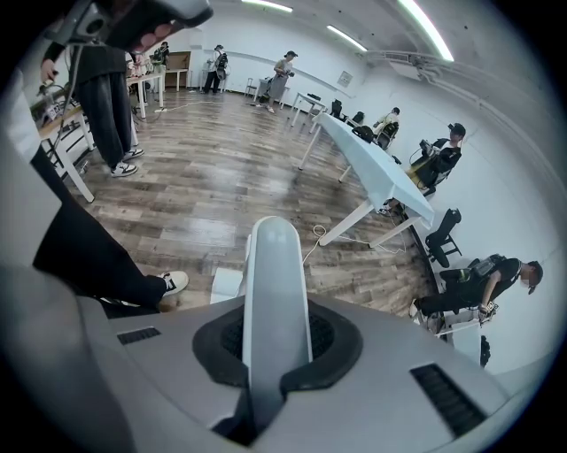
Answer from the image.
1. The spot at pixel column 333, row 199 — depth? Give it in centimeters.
The depth is 159.2 centimeters.
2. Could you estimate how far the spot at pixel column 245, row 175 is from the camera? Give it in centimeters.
Roughly 128.6 centimeters.
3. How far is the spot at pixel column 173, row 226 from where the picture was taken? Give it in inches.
I'd estimate 30.9 inches.
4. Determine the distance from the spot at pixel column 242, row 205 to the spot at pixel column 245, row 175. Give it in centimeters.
Close to 39.9 centimeters.
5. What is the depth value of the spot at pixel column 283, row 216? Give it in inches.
Depth: 46.0 inches.
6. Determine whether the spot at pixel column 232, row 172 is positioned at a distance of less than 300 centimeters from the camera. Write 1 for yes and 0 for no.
1
